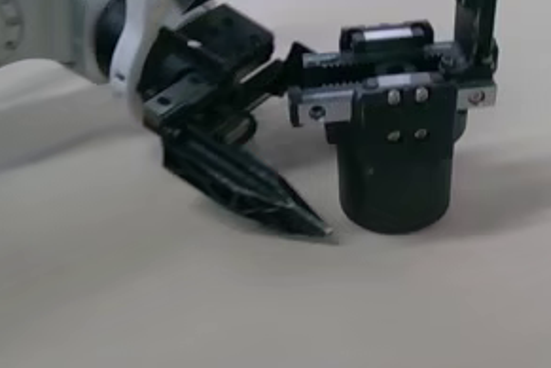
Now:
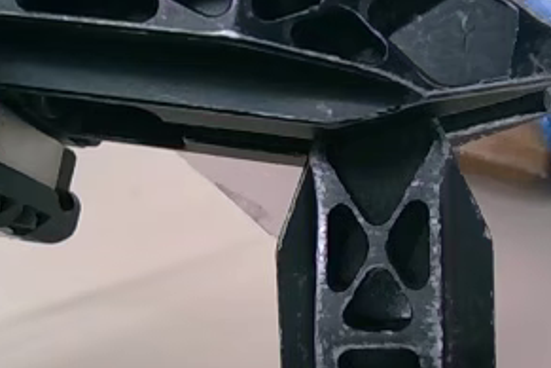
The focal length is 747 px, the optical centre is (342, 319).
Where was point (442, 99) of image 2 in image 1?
moved
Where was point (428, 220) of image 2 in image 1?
moved
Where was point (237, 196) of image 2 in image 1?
out of view
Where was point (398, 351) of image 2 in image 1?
moved
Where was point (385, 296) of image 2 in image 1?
moved
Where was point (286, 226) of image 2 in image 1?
moved
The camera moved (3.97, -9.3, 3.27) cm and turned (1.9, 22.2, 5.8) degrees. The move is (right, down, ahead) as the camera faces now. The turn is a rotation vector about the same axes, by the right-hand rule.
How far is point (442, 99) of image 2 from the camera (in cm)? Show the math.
Same point in image 1: it moved, so can't triangulate
Depth by eye ≈ 8.8 cm
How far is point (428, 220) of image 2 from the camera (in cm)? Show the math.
Same point in image 1: it moved, so can't triangulate
Depth by eye ≈ 8.9 cm
